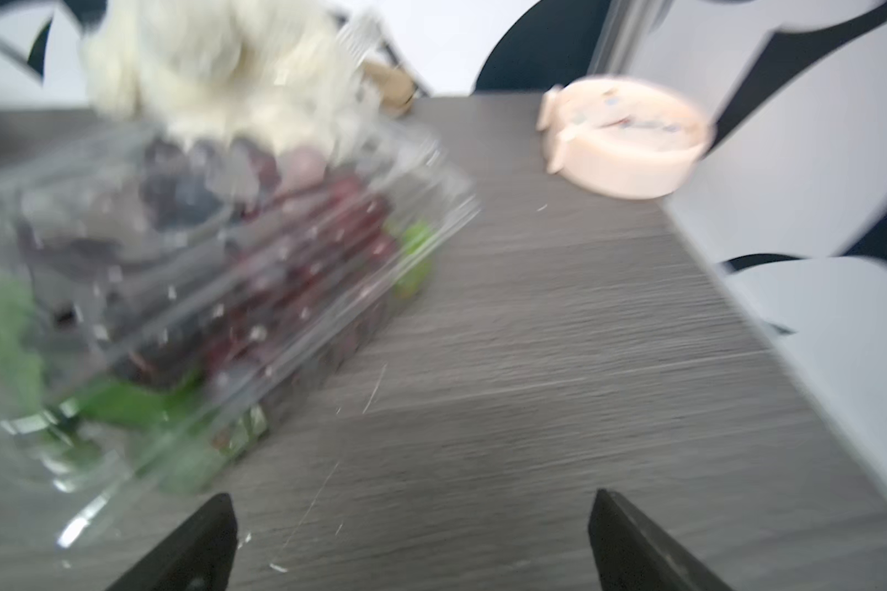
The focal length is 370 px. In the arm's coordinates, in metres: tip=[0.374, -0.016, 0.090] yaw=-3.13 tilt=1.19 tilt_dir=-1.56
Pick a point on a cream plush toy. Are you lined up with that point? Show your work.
Cream plush toy: at (216, 60)
Spot straight below the gripper: (423, 562)
Gap right in the picture ≈ -0.118 m
Gap up in the picture ≈ 0.203 m
Picture right, in the arm's axes = (cos(yaw), sin(yaw)) = (cos(-3.13), sin(-3.13)) = (-1.000, -0.012)
Picture up, in the arm's axes = (-sin(yaw), cos(yaw)) = (0.012, -1.000)
Move = gap right × picture right + gap up × picture up = -0.118 × (-1.000, -0.012) + 0.203 × (0.012, -1.000) = (0.120, -0.202) m
New position = tip + move = (0.374, -0.016) + (0.120, -0.202) = (0.494, -0.218) m
Distance to move = √(0.120² + (-0.202)²) = 0.235 m
Lined up (within 0.02 m)? 0.235 ≥ 0.02, so no
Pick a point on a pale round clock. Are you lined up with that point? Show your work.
Pale round clock: at (627, 146)
Spot straight below the gripper: (423, 562)
Gap right in the picture ≈ 0.158 m
Gap up in the picture ≈ 0.251 m
Picture right, in the arm's axes = (cos(yaw), sin(yaw)) = (cos(-3.13), sin(-3.13)) = (-1.000, -0.012)
Picture up, in the arm's axes = (-sin(yaw), cos(yaw)) = (0.012, -1.000)
Move = gap right × picture right + gap up × picture up = 0.158 × (-1.000, -0.012) + 0.251 × (0.012, -1.000) = (-0.155, -0.253) m
New position = tip + move = (0.374, -0.016) + (-0.155, -0.253) = (0.219, -0.269) m
Distance to move = √((-0.155)² + (-0.253)²) = 0.297 m
Lined up (within 0.02 m)? 0.297 ≥ 0.02, so no
